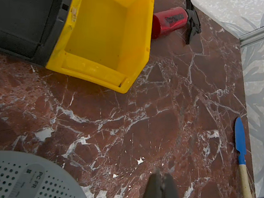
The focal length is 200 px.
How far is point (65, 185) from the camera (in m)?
0.203
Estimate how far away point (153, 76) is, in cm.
40.8
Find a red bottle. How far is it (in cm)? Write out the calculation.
Location: (168, 21)
Endpoints: (163, 11), (171, 31)
Apparent size = sqrt((171 - 163)^2 + (31 - 11)^2) = 22 px
Real size: about 4.3 cm
Depth = focal length * real size / apparent size = 200 * 4.3 / 22 = 39.1 cm
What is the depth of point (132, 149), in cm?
33.7
